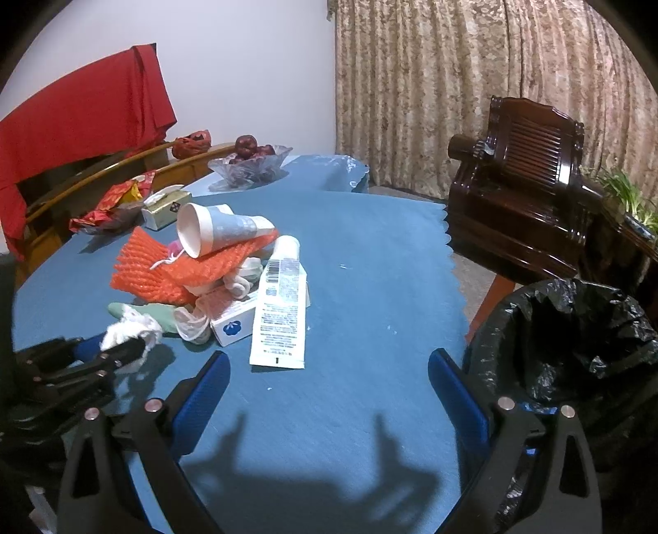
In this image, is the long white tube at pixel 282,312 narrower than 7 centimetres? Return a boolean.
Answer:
True
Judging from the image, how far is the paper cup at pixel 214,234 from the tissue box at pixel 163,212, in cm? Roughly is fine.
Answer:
The paper cup at pixel 214,234 and the tissue box at pixel 163,212 sit about 41 centimetres from each other.
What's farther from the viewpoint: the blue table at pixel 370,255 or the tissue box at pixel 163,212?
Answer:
In terms of distance to the camera, between the blue table at pixel 370,255 and the tissue box at pixel 163,212 the larger belongs to the tissue box.
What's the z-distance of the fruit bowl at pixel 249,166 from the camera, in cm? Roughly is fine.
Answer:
The fruit bowl at pixel 249,166 lies at roughly 61 centimetres from the camera.
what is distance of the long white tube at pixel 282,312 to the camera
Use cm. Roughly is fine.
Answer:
From where the picture was taken, the long white tube at pixel 282,312 is about 23 centimetres away.
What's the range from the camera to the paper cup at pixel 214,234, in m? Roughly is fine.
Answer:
From the lens, the paper cup at pixel 214,234 is about 0.20 metres away.
